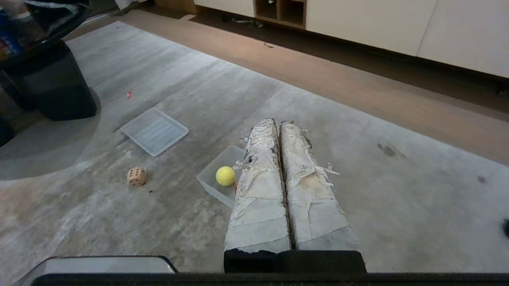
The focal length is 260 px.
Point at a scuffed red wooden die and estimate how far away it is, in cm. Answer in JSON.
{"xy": [136, 174], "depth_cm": 90.2}
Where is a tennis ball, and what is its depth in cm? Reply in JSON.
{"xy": [225, 174], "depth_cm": 86.3}
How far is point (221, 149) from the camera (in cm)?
101.9
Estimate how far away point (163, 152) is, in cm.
103.5
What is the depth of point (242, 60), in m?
1.51
